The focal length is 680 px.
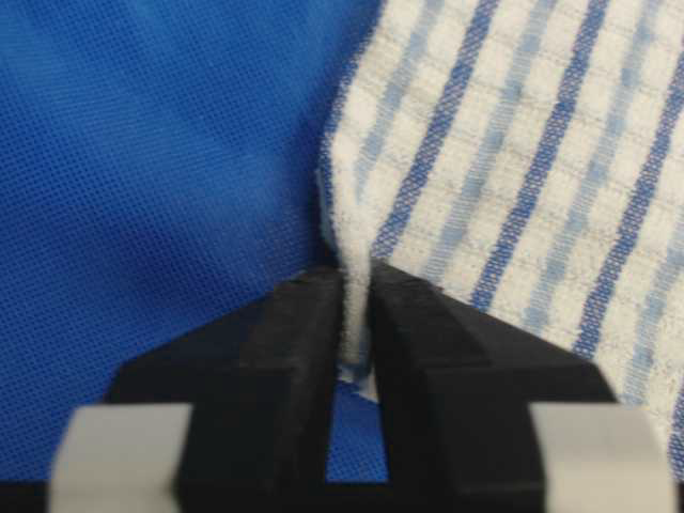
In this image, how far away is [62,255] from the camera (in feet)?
0.514

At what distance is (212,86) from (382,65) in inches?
1.75

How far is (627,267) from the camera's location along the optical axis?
0.177 meters

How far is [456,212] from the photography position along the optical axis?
0.176m

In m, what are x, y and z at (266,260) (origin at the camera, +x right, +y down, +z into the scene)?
(-0.015, 0.002, 0.161)

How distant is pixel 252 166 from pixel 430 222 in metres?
0.048

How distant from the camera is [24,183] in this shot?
0.157 m

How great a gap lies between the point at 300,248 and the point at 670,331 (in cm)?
9.9

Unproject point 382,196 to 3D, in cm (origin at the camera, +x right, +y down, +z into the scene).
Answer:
(1.3, -1.4, 17.4)

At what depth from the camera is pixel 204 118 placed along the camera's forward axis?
162mm

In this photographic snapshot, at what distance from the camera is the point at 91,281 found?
0.514 feet

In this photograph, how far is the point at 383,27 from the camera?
0.579 feet

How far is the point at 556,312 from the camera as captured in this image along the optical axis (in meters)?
0.175

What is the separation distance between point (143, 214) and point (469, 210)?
81 mm

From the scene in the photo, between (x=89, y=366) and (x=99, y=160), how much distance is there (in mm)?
48

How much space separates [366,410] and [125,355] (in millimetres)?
60

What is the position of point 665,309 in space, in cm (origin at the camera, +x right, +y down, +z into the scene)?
(8.8, 1.5, 17.7)

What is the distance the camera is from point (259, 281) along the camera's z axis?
16.3cm
